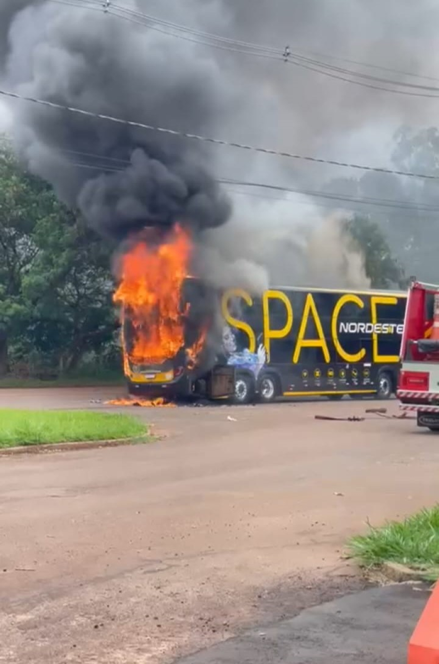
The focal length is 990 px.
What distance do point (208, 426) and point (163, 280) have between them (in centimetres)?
709

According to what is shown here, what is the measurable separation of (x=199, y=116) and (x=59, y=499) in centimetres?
1473

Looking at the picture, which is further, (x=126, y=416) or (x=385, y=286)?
(x=385, y=286)

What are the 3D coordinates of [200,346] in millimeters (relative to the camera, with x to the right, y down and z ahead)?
(-491, 367, 25094)

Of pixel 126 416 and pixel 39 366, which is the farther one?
pixel 39 366

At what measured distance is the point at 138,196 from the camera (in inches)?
966

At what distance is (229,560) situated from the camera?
7219 mm

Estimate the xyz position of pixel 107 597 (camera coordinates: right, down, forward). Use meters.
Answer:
(-0.70, 1.65, 6.13)

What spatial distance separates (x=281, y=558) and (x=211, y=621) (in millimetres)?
1750

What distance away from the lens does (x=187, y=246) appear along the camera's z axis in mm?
25016

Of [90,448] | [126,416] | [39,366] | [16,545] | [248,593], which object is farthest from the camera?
[39,366]

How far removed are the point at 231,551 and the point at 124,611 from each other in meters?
1.81

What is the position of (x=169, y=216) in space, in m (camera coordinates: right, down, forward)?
(-1.27, -2.94, 24.97)

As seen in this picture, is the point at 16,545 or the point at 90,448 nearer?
the point at 16,545

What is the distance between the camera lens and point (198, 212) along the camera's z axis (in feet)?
82.0

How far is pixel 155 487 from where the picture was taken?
421 inches

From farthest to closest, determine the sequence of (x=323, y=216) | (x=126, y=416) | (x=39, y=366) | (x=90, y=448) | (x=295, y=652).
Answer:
(x=39, y=366) > (x=323, y=216) > (x=126, y=416) > (x=90, y=448) > (x=295, y=652)

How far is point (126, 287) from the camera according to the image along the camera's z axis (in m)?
25.2

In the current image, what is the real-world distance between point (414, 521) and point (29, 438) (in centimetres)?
759

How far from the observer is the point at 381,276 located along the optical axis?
123ft

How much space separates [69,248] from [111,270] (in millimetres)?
3081

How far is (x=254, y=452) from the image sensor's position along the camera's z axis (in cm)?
1428

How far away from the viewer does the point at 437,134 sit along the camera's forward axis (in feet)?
79.9
